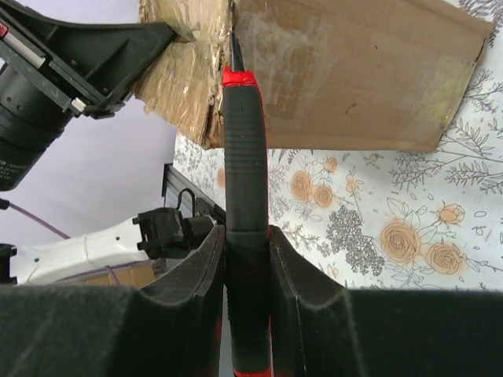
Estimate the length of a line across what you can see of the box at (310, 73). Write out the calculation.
True span ≈ 25.1 cm
Edge pixels: (148, 71), (471, 76)
Span in the image = sqrt((471 - 148)^2 + (76 - 71)^2) = 323 px
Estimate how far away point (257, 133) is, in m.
0.111
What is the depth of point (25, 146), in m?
0.255
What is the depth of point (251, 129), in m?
0.110
